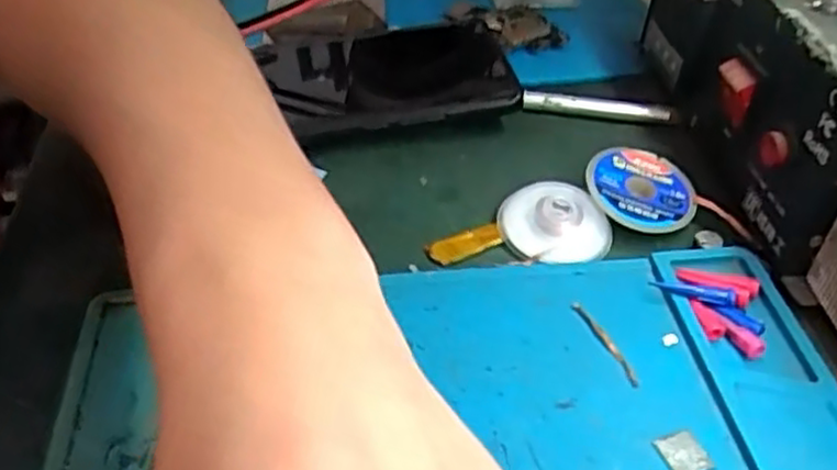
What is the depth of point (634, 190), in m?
0.322
